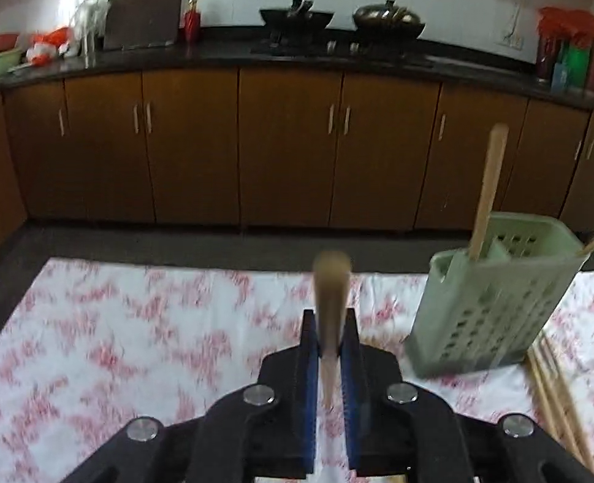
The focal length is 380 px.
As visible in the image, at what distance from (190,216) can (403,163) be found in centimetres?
88.7

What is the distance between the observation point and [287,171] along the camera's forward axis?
142.0 cm

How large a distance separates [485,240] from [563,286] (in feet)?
0.272

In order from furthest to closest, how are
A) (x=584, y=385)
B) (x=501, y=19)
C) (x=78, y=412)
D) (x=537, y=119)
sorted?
(x=501, y=19)
(x=537, y=119)
(x=584, y=385)
(x=78, y=412)

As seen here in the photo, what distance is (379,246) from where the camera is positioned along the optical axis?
156.2cm

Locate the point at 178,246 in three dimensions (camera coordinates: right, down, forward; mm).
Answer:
(-491, 22, 1511)

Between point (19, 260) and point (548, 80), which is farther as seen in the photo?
point (548, 80)

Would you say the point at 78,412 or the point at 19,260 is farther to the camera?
the point at 19,260

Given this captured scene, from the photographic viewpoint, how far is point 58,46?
147.5 centimetres

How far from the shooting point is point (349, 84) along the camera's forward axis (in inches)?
48.61

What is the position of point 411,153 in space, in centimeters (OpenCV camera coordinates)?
(43.9, -33.8, 137.8)

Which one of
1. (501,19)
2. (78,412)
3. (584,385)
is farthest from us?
(501,19)

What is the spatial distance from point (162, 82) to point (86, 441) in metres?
1.258

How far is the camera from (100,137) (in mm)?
1318

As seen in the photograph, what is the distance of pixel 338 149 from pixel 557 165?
1011mm

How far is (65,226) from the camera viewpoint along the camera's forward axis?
1580 mm

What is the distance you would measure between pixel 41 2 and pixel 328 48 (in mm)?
1670

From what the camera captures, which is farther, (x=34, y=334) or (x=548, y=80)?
(x=548, y=80)

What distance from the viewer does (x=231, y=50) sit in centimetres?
132.1

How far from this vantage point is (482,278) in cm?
24.1

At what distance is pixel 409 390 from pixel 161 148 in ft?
4.738

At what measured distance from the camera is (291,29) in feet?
4.246

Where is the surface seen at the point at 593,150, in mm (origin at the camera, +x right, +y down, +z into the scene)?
(1366, -419, 1314)
